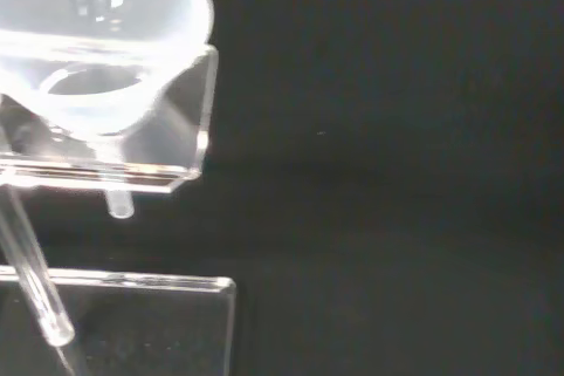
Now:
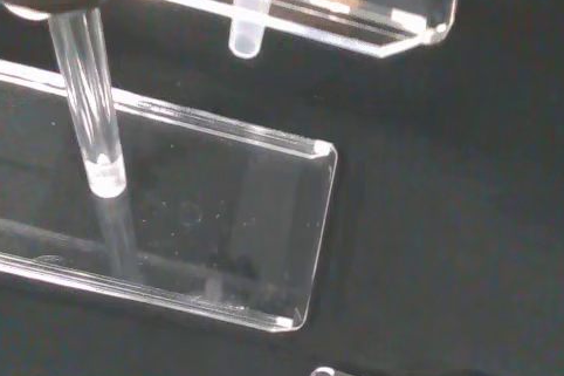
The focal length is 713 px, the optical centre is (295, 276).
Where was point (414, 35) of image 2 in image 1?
[178, 176]
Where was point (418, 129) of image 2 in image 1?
[296, 255]
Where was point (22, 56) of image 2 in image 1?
out of view
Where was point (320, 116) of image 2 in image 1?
[219, 260]
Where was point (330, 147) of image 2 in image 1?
[229, 280]
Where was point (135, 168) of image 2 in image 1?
[82, 321]
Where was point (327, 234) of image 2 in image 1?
[234, 343]
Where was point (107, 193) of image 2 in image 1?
[59, 342]
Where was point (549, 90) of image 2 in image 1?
[393, 210]
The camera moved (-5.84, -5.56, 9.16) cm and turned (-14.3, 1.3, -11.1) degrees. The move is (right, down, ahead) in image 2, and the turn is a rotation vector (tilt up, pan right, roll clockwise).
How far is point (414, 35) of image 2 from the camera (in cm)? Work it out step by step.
Match in image 1: (178, 176)
Lens distortion: small
With the camera's turn undone = (178, 176) rotated by (14.3, -1.3, 11.1) degrees = (193, -41)
Shift in x = 193 - 414 = -221 px
Pixels from centre = 193 - 295 = -102 px
Depth = (focal length × move right - pixels from centre × move ahead) / shift = (713 × (-5.84) - (-102) × 9.16) / (-221) = (-4163.92 - (-934.32)) / (-221) = -3229.6 / (-221) = 14.6 cm
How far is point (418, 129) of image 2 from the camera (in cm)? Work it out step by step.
Match in image 1: (296, 255)
Lens distortion: small
With the camera's turn undone = (296, 255) rotated by (14.3, -1.3, 11.1) degrees = (301, 72)
Shift in x = 301 - 418 = -117 px
Pixels from centre = 301 - 295 = 6 px
Depth = (focal length × move right - pixels from centre × move ahead) / shift = (713 × (-5.84) - 6 × 9.16) / (-117) = (-4163.92 - 54.96) / (-117) = -4218.88 / (-117) = 36.1 cm
